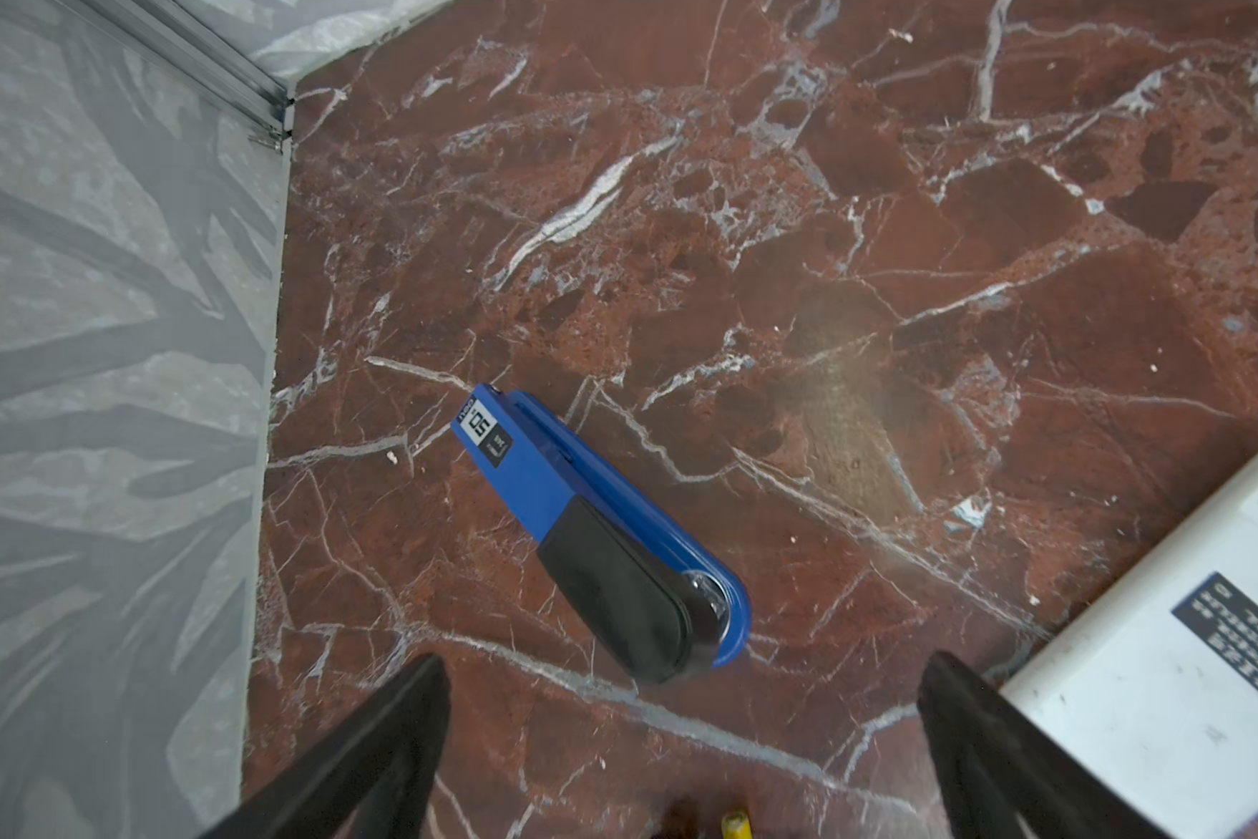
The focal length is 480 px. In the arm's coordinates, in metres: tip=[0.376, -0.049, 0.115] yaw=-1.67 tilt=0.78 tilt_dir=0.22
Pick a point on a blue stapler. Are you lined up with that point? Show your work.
Blue stapler: pixel (595, 530)
Where the gripper would land, going straight down: (758, 615)
Gap right in the image ≈ -0.046 m
Gap up in the image ≈ 0.030 m
Image right, in the arm's axes = (cos(yaw), sin(yaw)) = (cos(-1.67), sin(-1.67)) = (-0.099, -0.995)
Image up, in the arm's axes = (-sin(yaw), cos(yaw)) = (0.995, -0.099)
Move = gap right × image right + gap up × image up = -0.046 × (-0.099, -0.995) + 0.030 × (0.995, -0.099) = (0.034, 0.043) m
New position = tip + move = (0.376, -0.049) + (0.034, 0.043) = (0.410, -0.006) m
Distance to move = √(0.034² + 0.043²) = 0.055 m
Lined up (within 0.02 m)? 0.055 ≥ 0.02, so no
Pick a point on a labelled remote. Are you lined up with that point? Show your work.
Labelled remote: pixel (1204, 633)
Where the gripper would land, going straight down: (758, 615)
Gap right in the image ≈ 0.136 m
Gap up in the image ≈ -0.001 m
Image right, in the arm's axes = (cos(yaw), sin(yaw)) = (cos(-1.67), sin(-1.67)) = (-0.099, -0.995)
Image up, in the arm's axes = (-sin(yaw), cos(yaw)) = (0.995, -0.099)
Move = gap right × image right + gap up × image up = 0.136 × (-0.099, -0.995) + (-0.001) × (0.995, -0.099) = (-0.014, -0.135) m
New position = tip + move = (0.376, -0.049) + (-0.014, -0.135) = (0.362, -0.184) m
Distance to move = √((-0.014)² + (-0.135)²) = 0.136 m
Lined up (within 0.02 m)? 0.136 ≥ 0.02, so no
